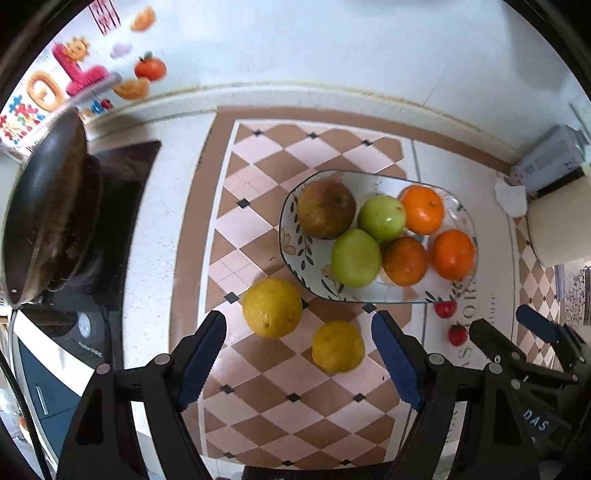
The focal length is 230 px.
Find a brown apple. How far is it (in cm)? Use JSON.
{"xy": [327, 205], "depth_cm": 21.7}
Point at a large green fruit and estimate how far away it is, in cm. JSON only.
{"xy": [355, 259], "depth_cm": 21.2}
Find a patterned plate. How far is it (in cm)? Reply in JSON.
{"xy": [306, 255], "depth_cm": 26.2}
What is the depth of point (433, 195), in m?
0.233
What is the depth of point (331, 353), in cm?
20.1
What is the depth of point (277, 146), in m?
0.304
